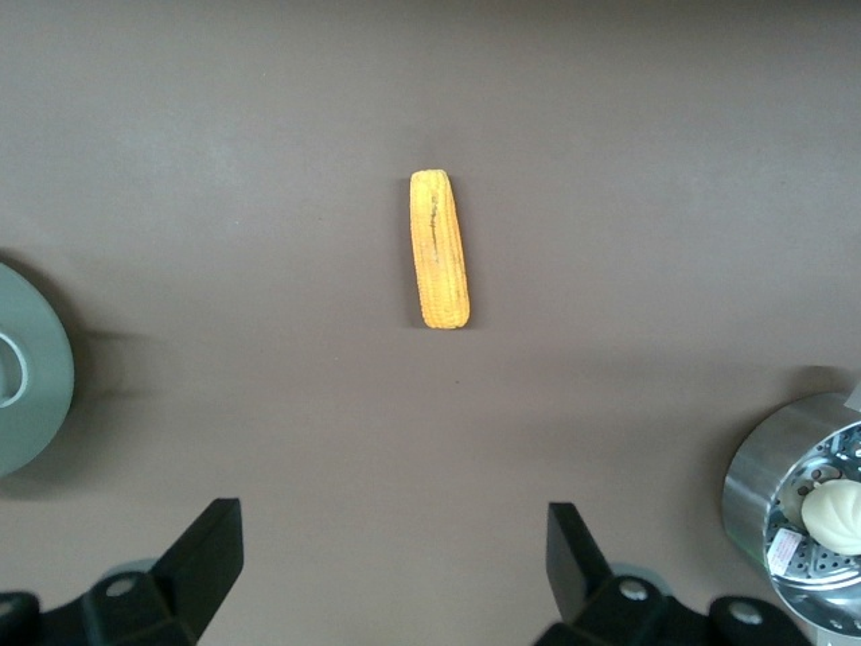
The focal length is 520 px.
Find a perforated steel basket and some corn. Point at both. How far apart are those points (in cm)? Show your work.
Perforated steel basket: at (805, 444), depth ~ 49.4 cm
Corn: at (437, 249), depth ~ 49.5 cm
Difference across the image ~ 39.8 cm
Depth difference = 49.5 - 49.4 = 0.1 cm
Straight-line distance = sqrt(difference across the image**2 + depth difference**2) = sqrt(39.8**2 + 0.1**2) = 39.8 cm
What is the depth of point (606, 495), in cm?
58.7
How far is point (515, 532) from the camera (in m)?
0.594
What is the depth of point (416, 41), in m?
0.511
